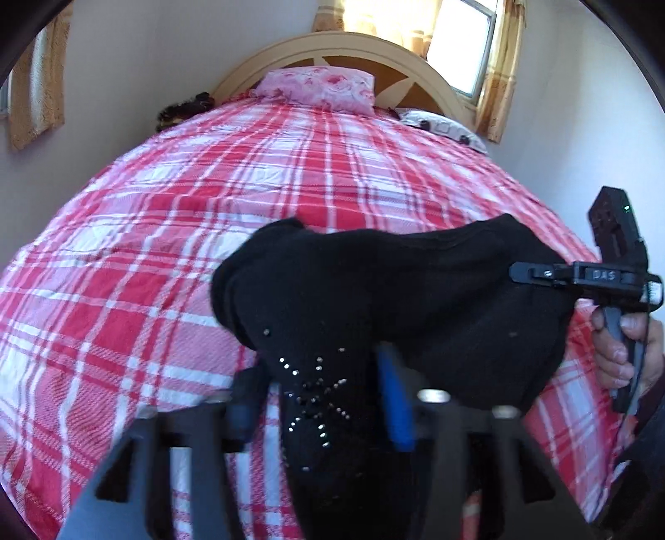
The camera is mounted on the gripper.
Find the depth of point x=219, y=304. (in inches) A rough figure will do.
5 inches
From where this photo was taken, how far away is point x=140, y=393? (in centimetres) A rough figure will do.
10 centimetres
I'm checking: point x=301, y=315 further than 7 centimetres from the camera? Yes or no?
yes
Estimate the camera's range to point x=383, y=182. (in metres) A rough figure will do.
0.34 metres
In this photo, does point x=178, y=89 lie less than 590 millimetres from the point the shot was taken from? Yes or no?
no
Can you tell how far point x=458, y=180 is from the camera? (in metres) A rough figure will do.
0.50 metres
